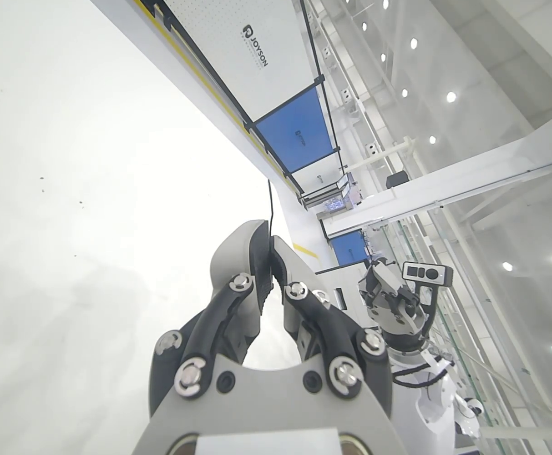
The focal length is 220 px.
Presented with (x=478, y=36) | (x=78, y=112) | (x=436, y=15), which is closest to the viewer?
(x=78, y=112)

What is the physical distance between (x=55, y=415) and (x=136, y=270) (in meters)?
0.118

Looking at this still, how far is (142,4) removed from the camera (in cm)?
136.2

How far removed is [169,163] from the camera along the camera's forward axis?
304 millimetres

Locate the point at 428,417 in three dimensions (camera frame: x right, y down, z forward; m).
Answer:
(0.242, 0.301, 0.311)

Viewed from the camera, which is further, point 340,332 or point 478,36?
point 478,36

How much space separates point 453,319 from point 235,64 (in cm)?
639.6

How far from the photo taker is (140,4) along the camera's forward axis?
4.388 ft

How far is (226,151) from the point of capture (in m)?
0.500

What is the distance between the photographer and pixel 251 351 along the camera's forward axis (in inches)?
12.91

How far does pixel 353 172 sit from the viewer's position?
516.2 cm

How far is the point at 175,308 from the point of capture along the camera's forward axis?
0.230 m

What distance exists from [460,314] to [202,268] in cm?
620.8

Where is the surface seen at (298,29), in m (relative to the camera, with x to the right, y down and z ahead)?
(0.185, -1.643, 1.743)

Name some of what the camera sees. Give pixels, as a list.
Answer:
- thin black zip tie (270, 201)

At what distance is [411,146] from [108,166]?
19.349 feet

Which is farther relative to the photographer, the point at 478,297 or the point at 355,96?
the point at 355,96

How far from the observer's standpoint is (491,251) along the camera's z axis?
12.415 feet
